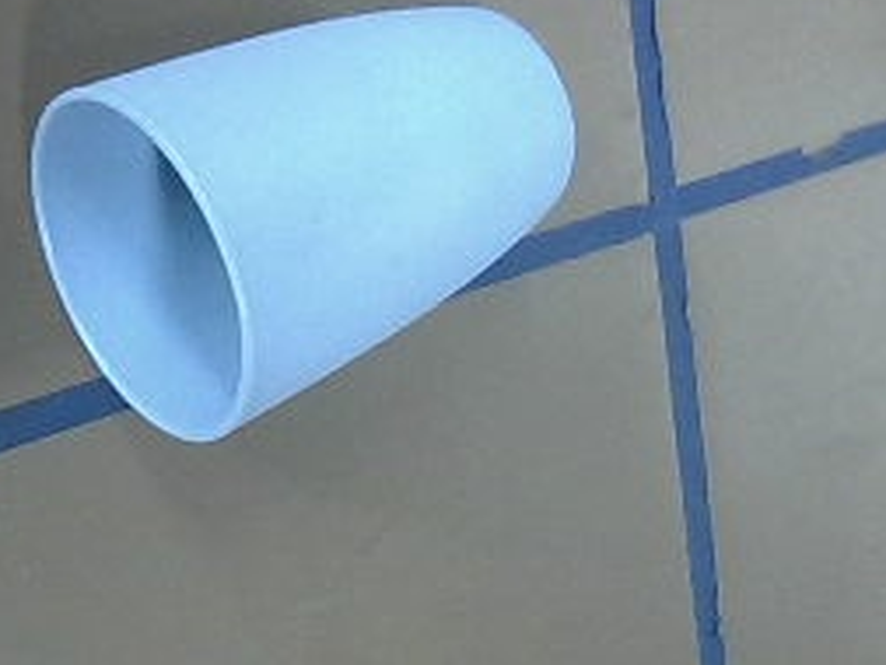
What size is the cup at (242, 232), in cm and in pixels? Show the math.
Physical size ≈ 12.4 cm
Endpoints: (60, 290), (571, 128)
Size in the image = √((571 - 60)² + (290 - 128)²) = 536 px
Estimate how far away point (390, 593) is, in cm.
43.5
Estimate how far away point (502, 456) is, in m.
0.445
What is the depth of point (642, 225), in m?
0.453
